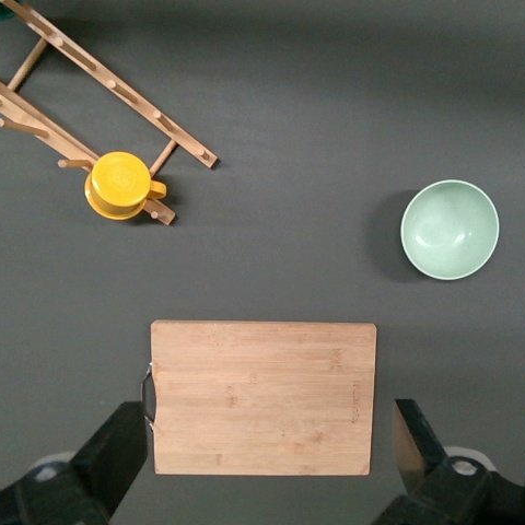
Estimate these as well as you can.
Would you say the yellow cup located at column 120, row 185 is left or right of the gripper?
left
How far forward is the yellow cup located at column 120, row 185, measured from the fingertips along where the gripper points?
34.8cm
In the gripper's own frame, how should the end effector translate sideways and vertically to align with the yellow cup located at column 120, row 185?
19.9cm left / 12.9cm up
